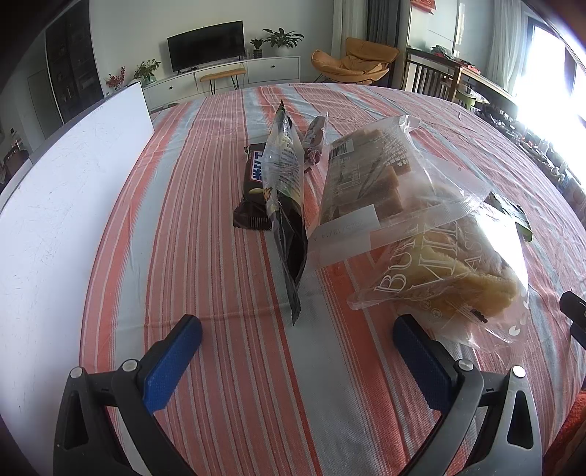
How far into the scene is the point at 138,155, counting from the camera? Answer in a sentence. As far as I can tell, the point at 138,155 is 231 millimetres from the camera.
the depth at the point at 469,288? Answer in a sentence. The depth of the point at 469,288 is 76 millimetres.
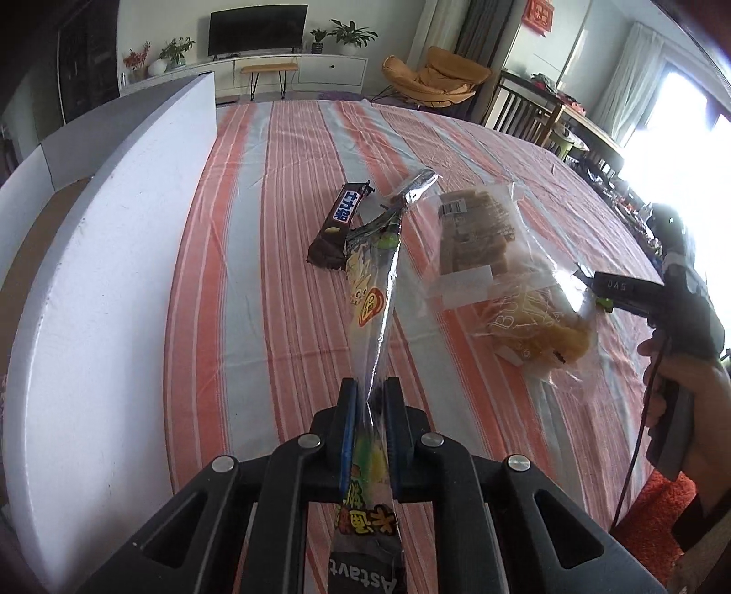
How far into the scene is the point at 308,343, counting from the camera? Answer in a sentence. As far as I can tell, the point at 308,343 is 160 millimetres from the camera.
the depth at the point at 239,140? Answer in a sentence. The depth of the point at 239,140 is 281 millimetres.
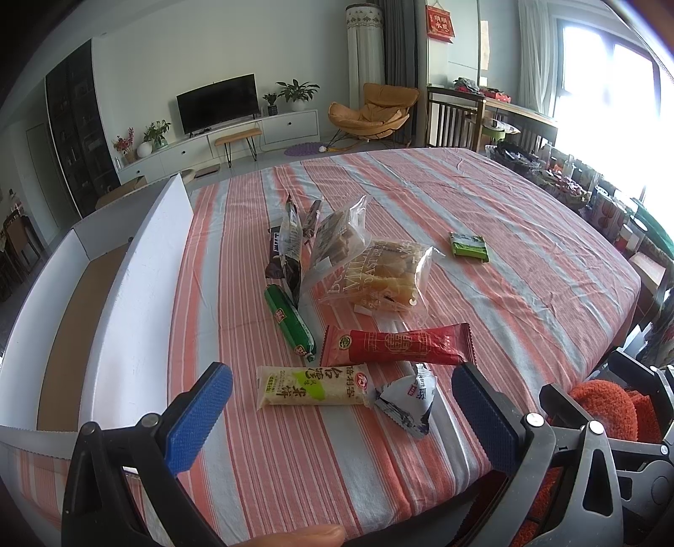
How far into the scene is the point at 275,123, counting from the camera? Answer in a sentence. As far as I can tell, the point at 275,123 is 2259 millimetres from the camera.
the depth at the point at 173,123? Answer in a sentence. The depth of the point at 173,123 is 1950 millimetres.
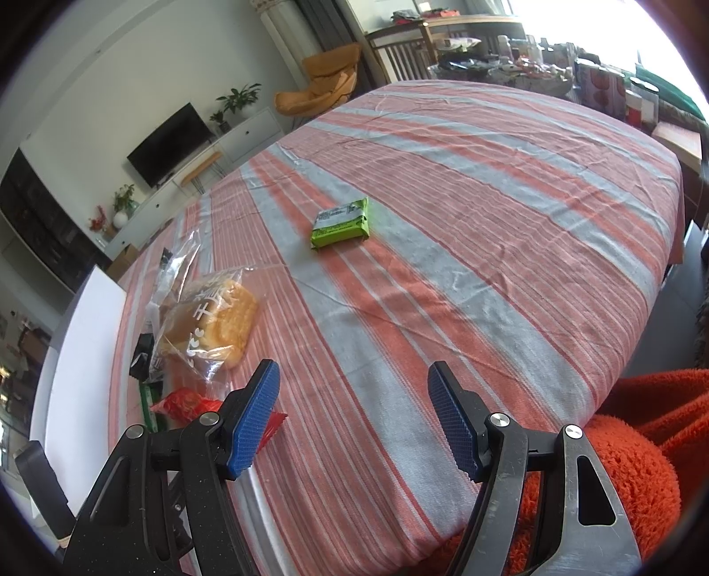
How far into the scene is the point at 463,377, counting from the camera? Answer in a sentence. As far as I can tell, the point at 463,377 is 135 millimetres from the camera.
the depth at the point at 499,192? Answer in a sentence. The depth of the point at 499,192 is 204 millimetres.
